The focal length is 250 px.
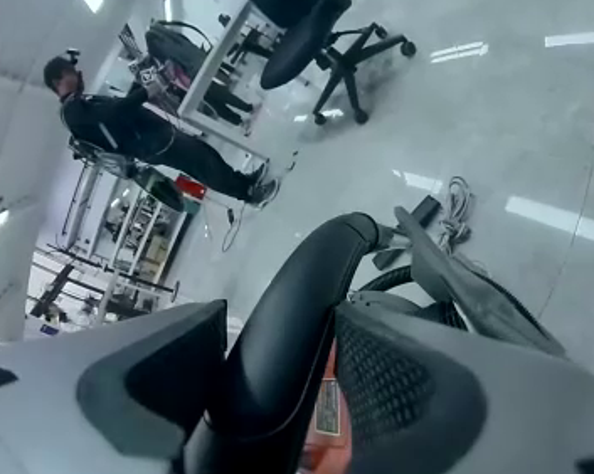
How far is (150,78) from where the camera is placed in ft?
3.744

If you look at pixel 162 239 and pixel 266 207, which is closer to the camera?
pixel 266 207

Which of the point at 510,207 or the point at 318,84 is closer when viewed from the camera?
the point at 510,207

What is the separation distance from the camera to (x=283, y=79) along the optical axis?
0.996 m

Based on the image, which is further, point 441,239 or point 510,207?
point 441,239

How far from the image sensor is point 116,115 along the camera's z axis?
3.622 feet

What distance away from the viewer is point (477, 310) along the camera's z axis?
20.5cm

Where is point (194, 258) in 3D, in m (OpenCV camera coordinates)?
(-1.228, 0.282, 2.985)

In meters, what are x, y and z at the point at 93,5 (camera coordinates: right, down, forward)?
(-2.288, -2.437, 1.580)

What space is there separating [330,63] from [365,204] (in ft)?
2.421

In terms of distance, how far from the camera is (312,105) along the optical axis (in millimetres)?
1623

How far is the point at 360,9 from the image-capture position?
1.450m

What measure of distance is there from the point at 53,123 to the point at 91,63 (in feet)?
3.826

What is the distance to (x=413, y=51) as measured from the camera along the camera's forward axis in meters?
0.887

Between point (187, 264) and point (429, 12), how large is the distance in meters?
3.413

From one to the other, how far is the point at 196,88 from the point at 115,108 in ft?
1.592

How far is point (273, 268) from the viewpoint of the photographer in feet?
4.478

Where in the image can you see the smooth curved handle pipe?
(293, 318)
